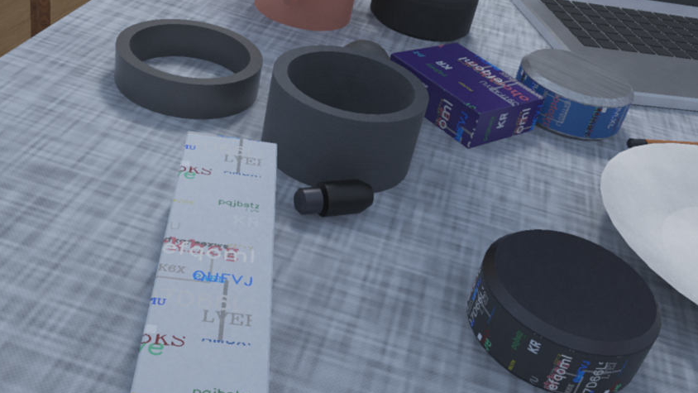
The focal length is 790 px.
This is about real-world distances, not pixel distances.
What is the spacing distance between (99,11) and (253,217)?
0.301 m

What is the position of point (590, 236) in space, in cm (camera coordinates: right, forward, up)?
(14.2, 46.6, -2.3)

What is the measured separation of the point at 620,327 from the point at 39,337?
24.5 centimetres

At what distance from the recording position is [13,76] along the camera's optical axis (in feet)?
1.576

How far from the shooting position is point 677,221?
49.3 centimetres

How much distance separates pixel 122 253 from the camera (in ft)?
1.217

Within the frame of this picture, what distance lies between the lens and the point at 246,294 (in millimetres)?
312

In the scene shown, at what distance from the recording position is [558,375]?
0.342 metres

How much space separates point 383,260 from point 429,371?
0.247 ft

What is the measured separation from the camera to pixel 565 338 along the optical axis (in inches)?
13.16

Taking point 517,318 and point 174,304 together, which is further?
point 517,318

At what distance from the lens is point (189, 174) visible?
0.370 m

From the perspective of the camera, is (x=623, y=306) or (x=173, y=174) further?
(x=173, y=174)

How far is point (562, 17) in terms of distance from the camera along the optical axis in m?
0.741

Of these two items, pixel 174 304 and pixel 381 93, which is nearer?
pixel 174 304

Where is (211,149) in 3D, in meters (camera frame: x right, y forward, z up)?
(-0.068, 0.391, 0.023)

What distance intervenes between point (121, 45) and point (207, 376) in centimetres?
28.1
